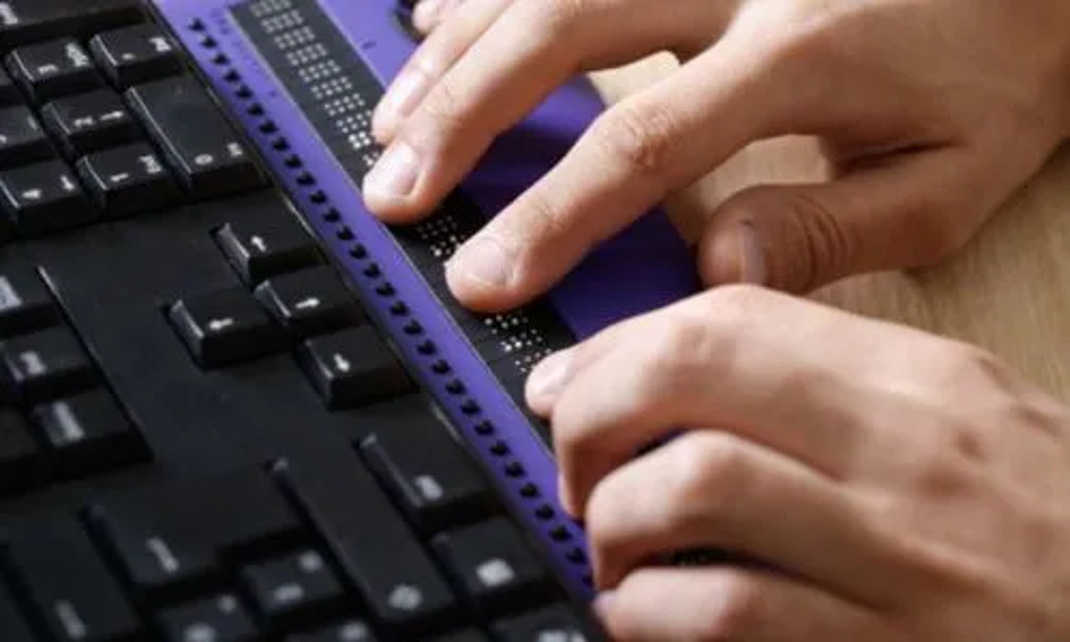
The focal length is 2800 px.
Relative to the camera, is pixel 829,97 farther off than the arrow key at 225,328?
Yep.
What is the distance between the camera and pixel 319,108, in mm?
About 486 millimeters.
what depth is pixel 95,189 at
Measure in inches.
About 17.6 inches.
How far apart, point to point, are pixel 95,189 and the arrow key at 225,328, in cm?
About 3.9 centimeters.
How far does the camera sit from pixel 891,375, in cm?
About 42.9 centimeters.
